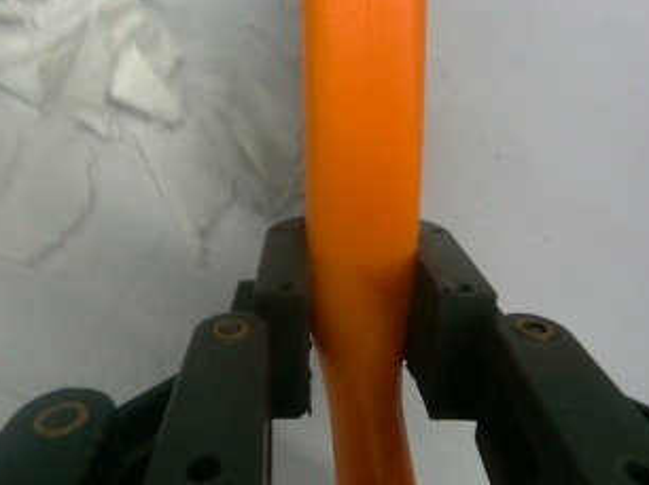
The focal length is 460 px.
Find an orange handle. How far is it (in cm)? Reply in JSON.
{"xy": [365, 11], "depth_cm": 7.7}
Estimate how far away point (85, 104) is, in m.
0.157
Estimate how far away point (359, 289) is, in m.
0.088
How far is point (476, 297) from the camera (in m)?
0.075
